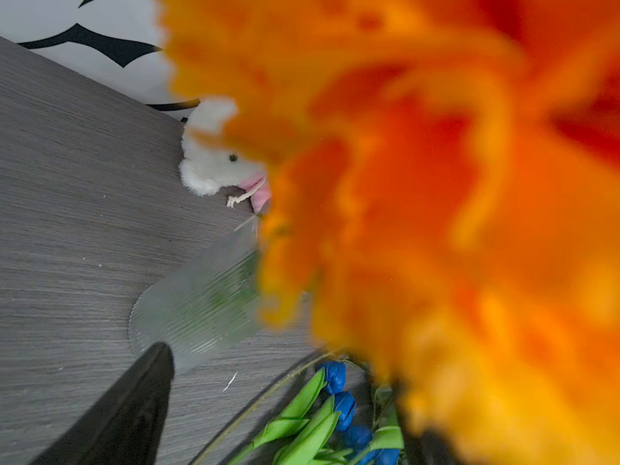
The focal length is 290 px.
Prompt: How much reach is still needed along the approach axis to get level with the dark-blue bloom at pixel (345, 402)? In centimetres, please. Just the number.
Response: 15.2

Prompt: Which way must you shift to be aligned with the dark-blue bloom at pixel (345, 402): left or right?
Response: right

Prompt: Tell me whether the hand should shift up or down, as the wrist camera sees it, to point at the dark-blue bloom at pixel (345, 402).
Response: down

